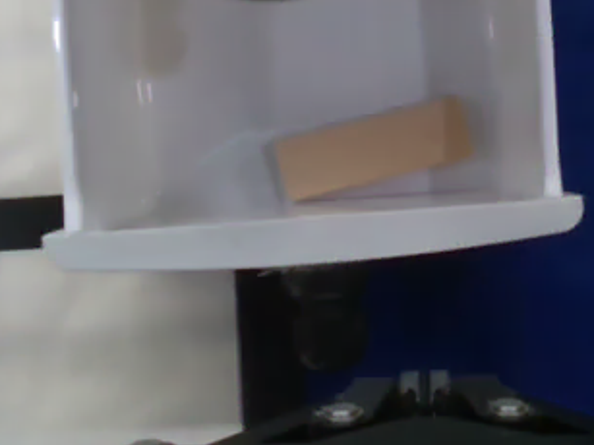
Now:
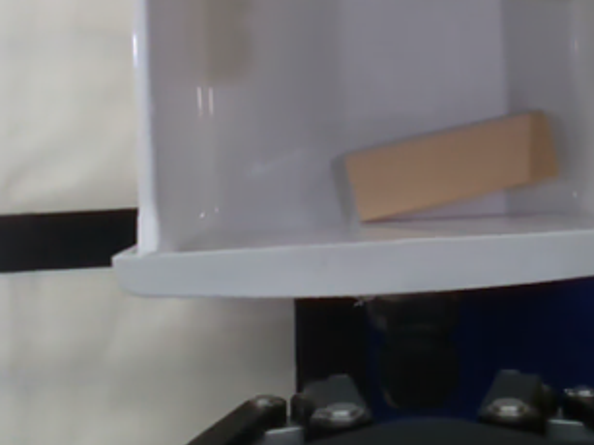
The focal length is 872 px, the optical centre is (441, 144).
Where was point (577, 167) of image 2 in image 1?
[493, 148]
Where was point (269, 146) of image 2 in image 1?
[207, 134]
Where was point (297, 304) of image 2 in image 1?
[235, 278]
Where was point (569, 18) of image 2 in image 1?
[485, 9]
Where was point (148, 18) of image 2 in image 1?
[69, 24]
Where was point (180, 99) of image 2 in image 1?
[116, 94]
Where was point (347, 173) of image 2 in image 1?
[280, 157]
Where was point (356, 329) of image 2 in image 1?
[293, 301]
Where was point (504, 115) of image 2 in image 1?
[425, 100]
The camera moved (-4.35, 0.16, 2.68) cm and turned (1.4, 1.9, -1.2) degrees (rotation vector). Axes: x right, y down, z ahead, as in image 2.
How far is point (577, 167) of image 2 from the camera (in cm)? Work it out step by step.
Match in image 1: (493, 148)
Lens distortion: small
Without the rotation = (493, 148) rotated by (-1.4, -1.9, 1.2) degrees = (464, 170)
Parallax in x = 464 - 577 = -113 px
Pixels from centre = 464 - 441 = 23 px
Depth = (focal length * move right - pixels from centre * move ahead) / parallax = (872 * (-4.35) - 23 * 2.68) / (-113) = (-3793.2 - 61.64) / (-113) = -3854.84 / (-113) = 34.1 cm
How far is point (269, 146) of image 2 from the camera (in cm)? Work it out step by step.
Match in image 1: (207, 134)
Lens distortion: small
Without the rotation = (207, 134) rotated by (-1.4, -1.9, 1.2) degrees = (176, 150)
Parallax in x = 176 - 269 = -93 px
Pixels from centre = 176 - 441 = -265 px
Depth = (focal length * move right - pixels from centre * move ahead) / parallax = (872 * (-4.35) - (-265) * 2.68) / (-93) = (-3793.2 - (-710.2)) / (-93) = -3083 / (-93) = 33.2 cm
